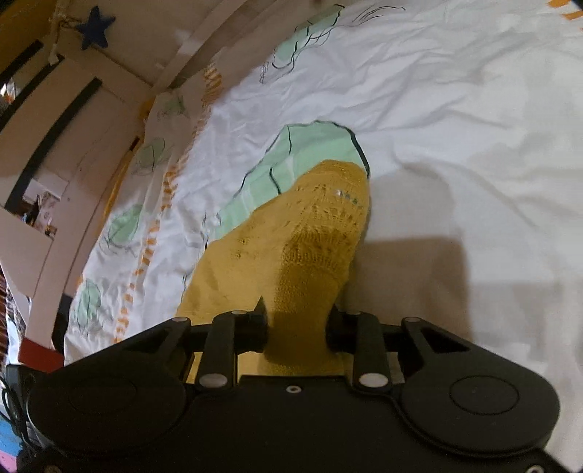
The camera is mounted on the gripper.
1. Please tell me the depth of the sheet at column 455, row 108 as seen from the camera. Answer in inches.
I'd estimate 6.1 in.
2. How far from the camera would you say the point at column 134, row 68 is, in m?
It's about 0.977 m away.
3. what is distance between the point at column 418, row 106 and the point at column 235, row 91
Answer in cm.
I get 63.0 cm.
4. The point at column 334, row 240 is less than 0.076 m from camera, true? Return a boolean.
false
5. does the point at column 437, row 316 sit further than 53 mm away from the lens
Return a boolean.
true
